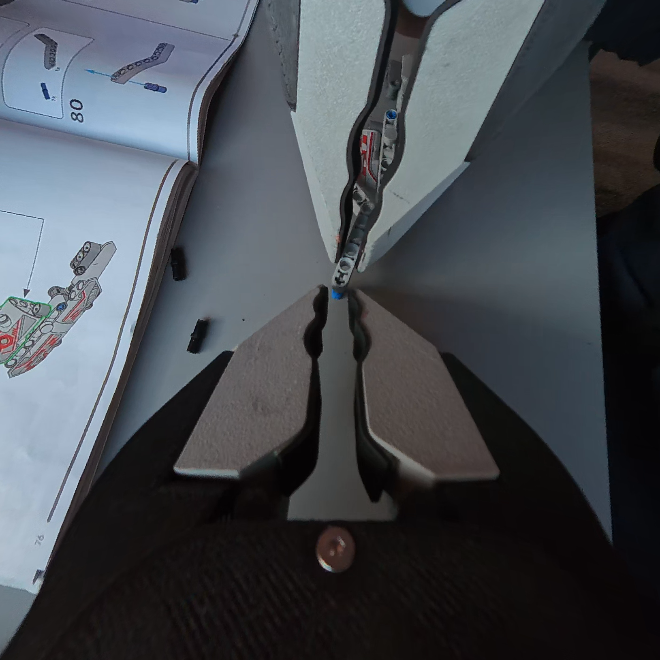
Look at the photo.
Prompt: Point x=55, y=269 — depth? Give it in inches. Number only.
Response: 6.0

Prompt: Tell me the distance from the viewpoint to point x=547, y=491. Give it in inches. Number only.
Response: 2.4

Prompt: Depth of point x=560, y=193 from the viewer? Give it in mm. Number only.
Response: 193

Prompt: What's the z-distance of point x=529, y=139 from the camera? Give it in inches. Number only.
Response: 7.9

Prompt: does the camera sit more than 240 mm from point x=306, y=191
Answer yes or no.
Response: No

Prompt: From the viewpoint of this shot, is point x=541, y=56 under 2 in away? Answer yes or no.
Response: No

